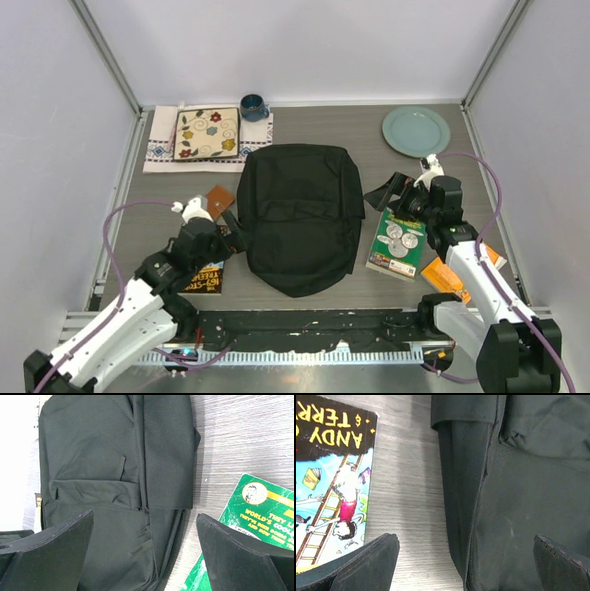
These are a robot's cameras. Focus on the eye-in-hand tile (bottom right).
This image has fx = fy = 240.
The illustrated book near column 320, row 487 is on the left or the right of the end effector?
left
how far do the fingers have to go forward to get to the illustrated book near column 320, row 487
1.7 in ahead.
